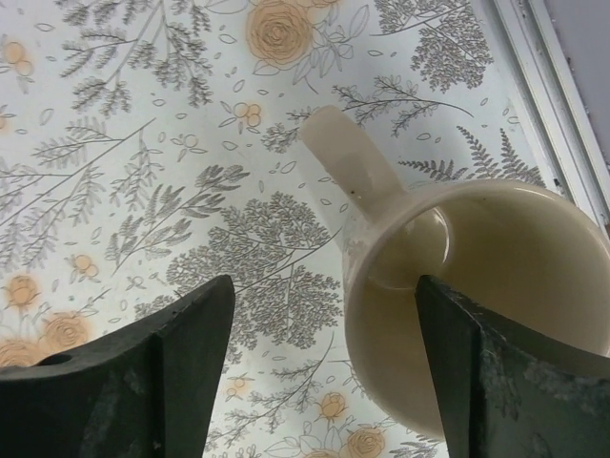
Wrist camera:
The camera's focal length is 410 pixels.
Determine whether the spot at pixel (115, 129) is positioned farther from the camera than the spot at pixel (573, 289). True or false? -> true
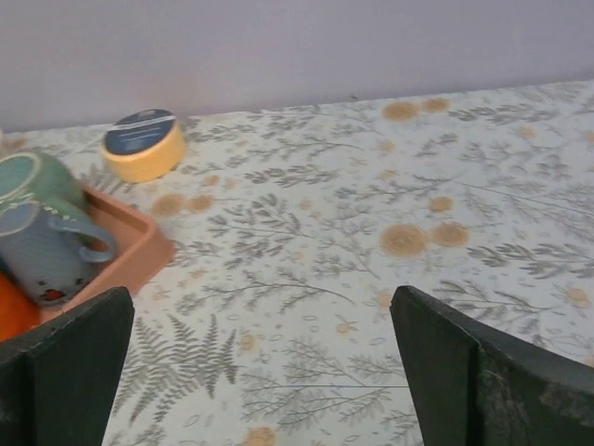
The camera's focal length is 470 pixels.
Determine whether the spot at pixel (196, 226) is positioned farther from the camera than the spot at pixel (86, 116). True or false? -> false
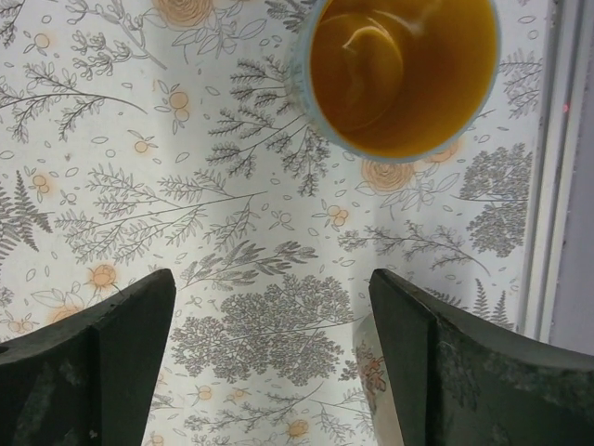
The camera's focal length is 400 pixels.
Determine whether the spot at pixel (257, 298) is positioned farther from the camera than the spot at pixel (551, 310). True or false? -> false
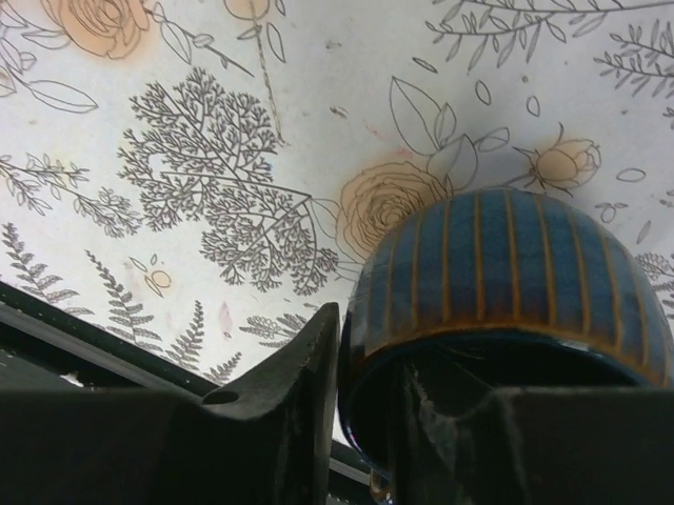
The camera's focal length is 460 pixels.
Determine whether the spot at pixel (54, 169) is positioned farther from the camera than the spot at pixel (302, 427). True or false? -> true
